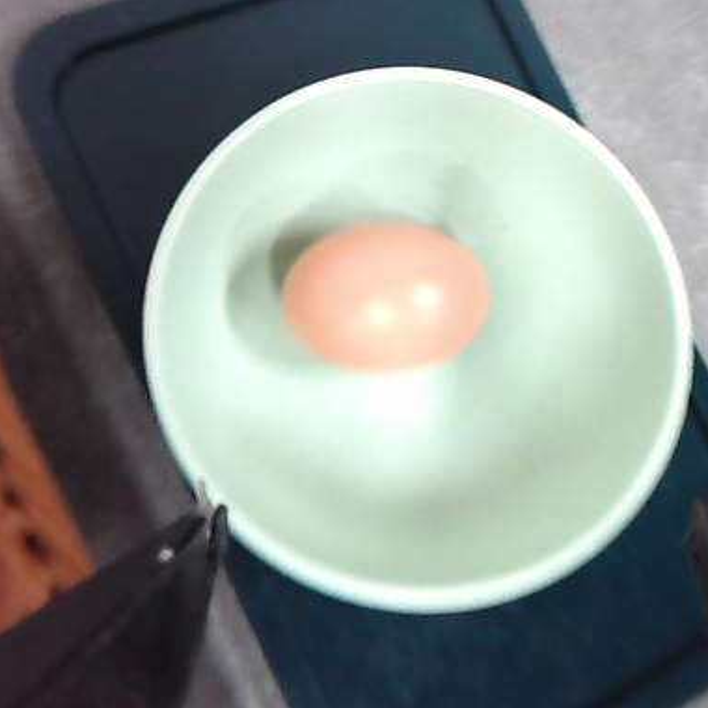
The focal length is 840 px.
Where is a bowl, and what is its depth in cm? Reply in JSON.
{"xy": [446, 487], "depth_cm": 24.7}
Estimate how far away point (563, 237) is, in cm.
25.4
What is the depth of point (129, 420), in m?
0.247
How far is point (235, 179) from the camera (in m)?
0.215
